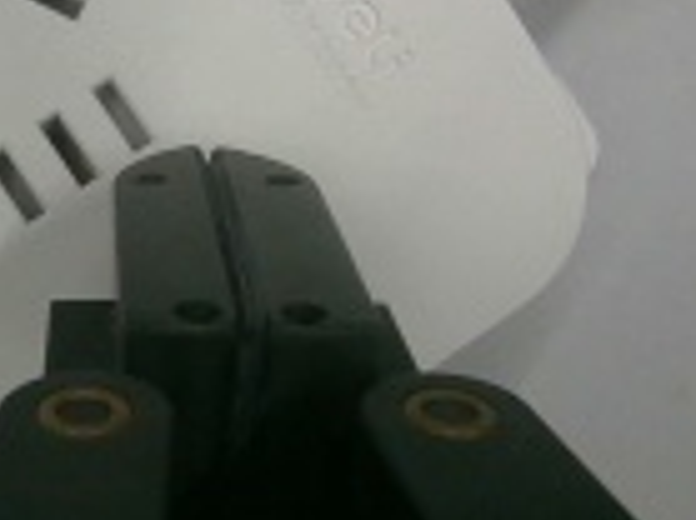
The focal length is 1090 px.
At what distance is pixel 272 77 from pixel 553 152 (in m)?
0.030

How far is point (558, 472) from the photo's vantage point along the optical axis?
74 mm

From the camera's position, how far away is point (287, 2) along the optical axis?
4.42 inches

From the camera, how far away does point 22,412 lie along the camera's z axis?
0.072 meters

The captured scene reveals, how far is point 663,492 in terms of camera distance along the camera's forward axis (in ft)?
0.503

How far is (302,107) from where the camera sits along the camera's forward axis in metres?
0.112

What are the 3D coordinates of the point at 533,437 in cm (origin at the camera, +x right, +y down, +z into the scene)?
(1.2, 1.2, 7.7)

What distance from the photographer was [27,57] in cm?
10.5

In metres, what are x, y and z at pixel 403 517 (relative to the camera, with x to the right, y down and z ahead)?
(0.003, 0.016, 0.071)

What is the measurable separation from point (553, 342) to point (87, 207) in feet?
0.229

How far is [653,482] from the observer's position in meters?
0.153

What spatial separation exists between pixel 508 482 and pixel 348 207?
0.047m

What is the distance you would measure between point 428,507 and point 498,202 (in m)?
0.053

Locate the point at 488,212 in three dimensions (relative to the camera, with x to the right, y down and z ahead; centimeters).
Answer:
(1.4, -0.5, 11.6)

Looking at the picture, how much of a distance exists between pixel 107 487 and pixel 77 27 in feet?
0.186

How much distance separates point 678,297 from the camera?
155mm

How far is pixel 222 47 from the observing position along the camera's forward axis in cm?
11.0
